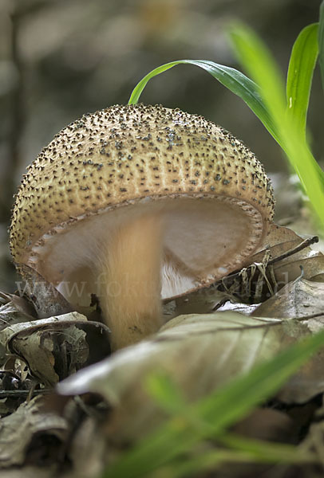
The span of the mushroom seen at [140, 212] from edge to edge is eight centimetres.
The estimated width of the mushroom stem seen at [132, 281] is two centimetres.
